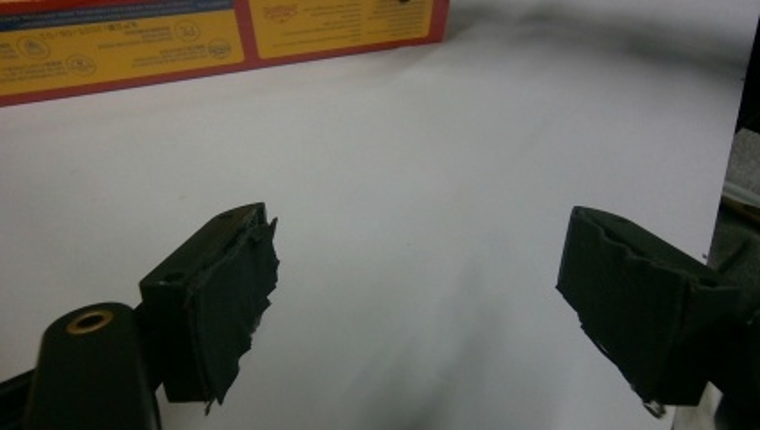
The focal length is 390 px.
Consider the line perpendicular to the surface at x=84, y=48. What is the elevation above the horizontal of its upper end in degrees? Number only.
5
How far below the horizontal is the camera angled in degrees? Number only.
51
